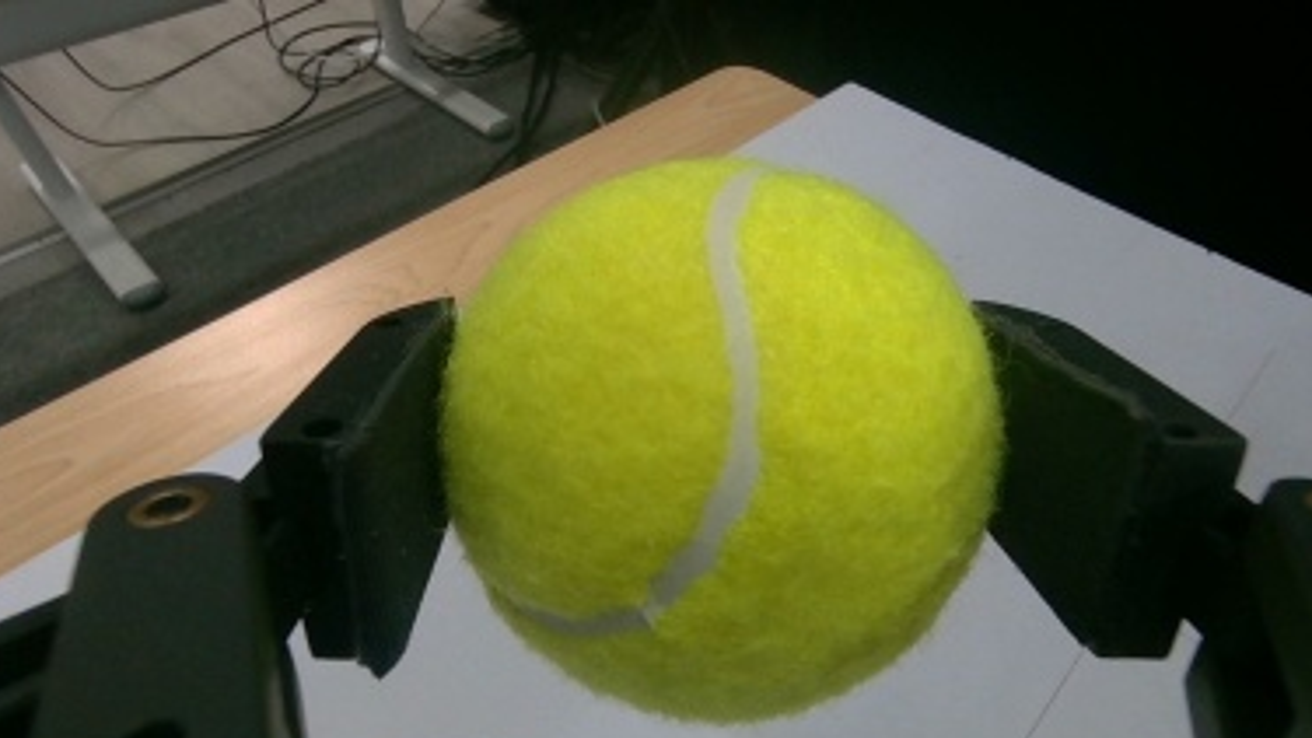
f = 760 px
Is the tennis ball at pixel (718, 421)'s width under 10 cm?
yes
